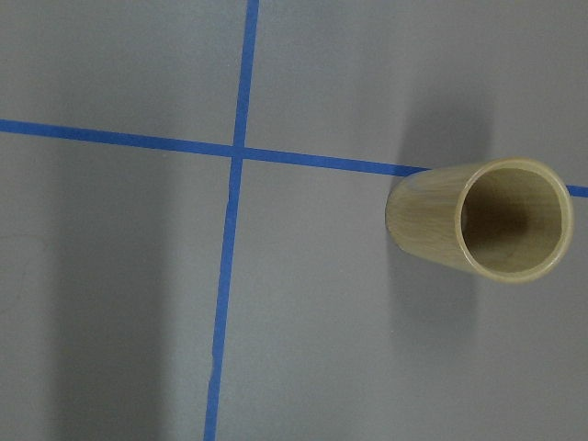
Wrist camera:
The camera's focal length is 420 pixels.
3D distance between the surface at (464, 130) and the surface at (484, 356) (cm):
22
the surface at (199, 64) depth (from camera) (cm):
37
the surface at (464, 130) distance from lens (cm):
40
